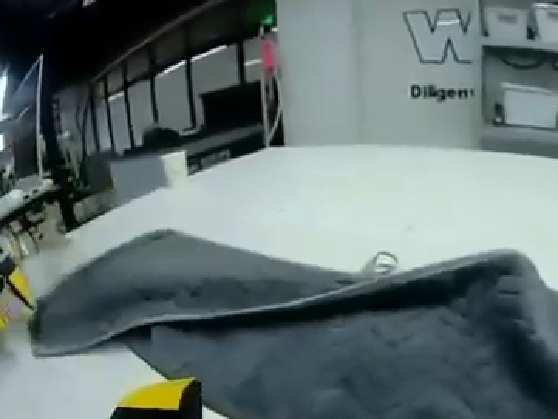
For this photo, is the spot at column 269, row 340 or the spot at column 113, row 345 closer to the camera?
spot at column 269, row 340
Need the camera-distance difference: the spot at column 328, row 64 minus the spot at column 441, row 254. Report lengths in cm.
220.4
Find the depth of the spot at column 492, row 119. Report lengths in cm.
195.3
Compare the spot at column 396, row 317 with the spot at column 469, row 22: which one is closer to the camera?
spot at column 396, row 317
